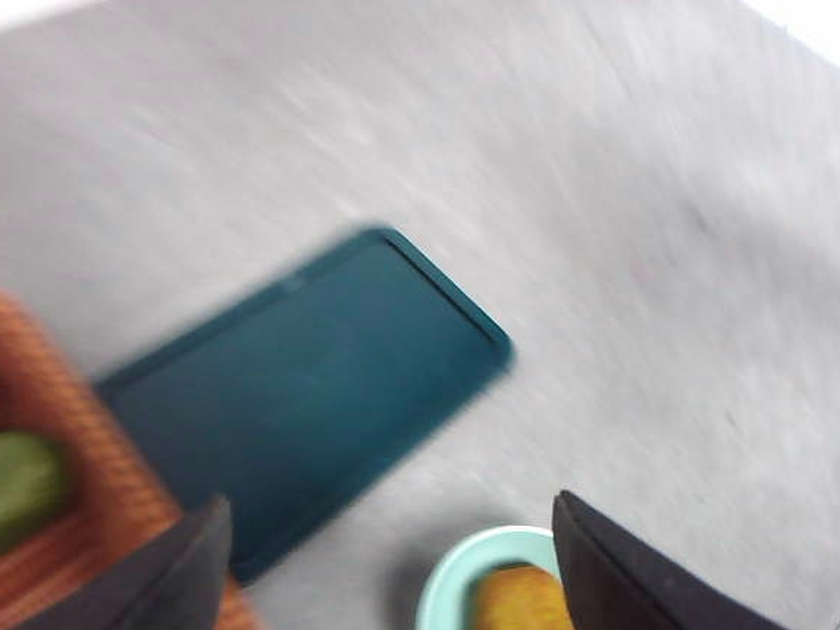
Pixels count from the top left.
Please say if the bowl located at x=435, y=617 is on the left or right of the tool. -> Right.
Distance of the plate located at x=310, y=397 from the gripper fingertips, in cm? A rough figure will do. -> 33 centimetres.
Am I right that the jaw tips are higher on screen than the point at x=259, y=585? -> Yes.
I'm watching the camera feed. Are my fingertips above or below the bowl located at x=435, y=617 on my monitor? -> Above.
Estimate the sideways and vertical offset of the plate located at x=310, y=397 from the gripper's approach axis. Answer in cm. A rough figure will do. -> 6 centimetres left and 11 centimetres down.
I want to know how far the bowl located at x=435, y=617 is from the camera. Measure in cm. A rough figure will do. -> 39 centimetres.
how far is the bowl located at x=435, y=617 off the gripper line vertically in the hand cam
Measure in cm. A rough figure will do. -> 21 centimetres down.
